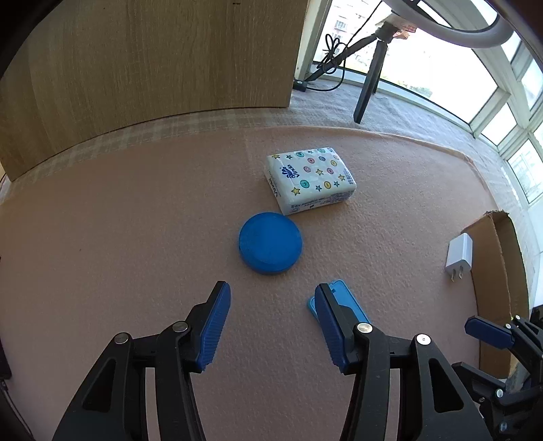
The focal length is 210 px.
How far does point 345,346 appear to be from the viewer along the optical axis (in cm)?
6.8

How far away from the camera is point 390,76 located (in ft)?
1.204

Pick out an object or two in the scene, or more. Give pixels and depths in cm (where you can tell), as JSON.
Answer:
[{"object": "pink mat", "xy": [119, 237], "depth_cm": 15.2}, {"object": "blue phone stand", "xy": [343, 302]}, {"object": "tissue pack", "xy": [311, 178], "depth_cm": 17.3}, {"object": "blue round lid", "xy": [270, 243], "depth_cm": 15.9}]

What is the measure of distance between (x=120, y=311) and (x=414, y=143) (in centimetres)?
47.5

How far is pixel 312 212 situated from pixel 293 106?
18.6 centimetres

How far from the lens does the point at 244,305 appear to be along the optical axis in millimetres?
150

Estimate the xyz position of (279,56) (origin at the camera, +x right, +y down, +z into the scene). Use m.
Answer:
(0.009, -0.221, 0.194)

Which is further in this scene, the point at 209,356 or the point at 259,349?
the point at 259,349

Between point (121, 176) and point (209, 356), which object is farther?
point (121, 176)

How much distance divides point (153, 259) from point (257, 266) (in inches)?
3.42

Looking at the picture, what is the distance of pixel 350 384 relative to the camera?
13.2 cm

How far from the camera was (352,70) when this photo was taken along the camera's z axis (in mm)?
353

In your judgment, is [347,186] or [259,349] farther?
[347,186]

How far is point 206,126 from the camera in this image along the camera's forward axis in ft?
0.736

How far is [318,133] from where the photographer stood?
0.796 feet

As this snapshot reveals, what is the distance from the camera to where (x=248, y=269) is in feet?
0.531

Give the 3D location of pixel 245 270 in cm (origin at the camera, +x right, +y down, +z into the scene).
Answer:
(-2.2, 3.0, 16.1)

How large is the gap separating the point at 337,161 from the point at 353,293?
0.124 meters
